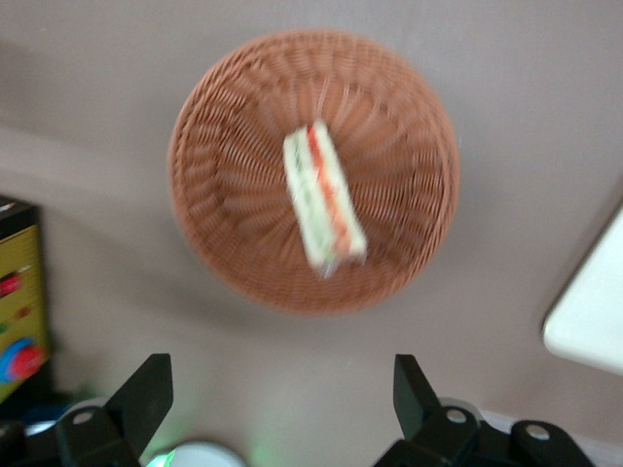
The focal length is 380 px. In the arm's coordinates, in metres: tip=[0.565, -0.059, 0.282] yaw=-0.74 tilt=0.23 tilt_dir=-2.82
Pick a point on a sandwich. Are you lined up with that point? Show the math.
Sandwich: pixel (324, 199)
Spot straight below the gripper: (321, 226)
Offset right in the picture ≈ 0.001 m
Offset up in the picture ≈ 0.018 m
Picture right, in the arm's axes = (cos(yaw), sin(yaw)) = (cos(-0.74), sin(-0.74)) = (0.738, -0.674)
Picture up, in the arm's axes = (-sin(yaw), cos(yaw)) = (0.674, 0.738)
Move = offset right · picture right + offset up · picture up = 0.001 · (0.738, -0.674) + 0.018 · (0.674, 0.738) = (0.013, 0.013) m
New position = tip + move = (0.565, -0.059) + (0.013, 0.013) = (0.578, -0.046) m
Length of the move = √(0.013² + 0.013²) = 0.018 m
Lined up (within 0.02 m)? 0.018 < 0.02, so yes
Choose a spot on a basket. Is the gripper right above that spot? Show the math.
Basket: pixel (224, 196)
Spot straight below the gripper: (321, 226)
Offset right in the picture ≈ -0.123 m
Offset up in the picture ≈ -0.002 m
Picture right, in the arm's axes = (cos(yaw), sin(yaw)) = (cos(-0.74), sin(-0.74)) = (0.738, -0.674)
Picture up, in the arm's axes = (-sin(yaw), cos(yaw)) = (0.674, 0.738)
Move = offset right · picture right + offset up · picture up = -0.123 · (0.738, -0.674) + (-0.002) · (0.674, 0.738) = (-0.092, 0.081) m
New position = tip + move = (0.565, -0.059) + (-0.092, 0.081) = (0.473, 0.022) m
Length of the move = √((-0.092)² + 0.081²) = 0.123 m
Lined up (within 0.02 m)? 0.123 ≥ 0.02, so no
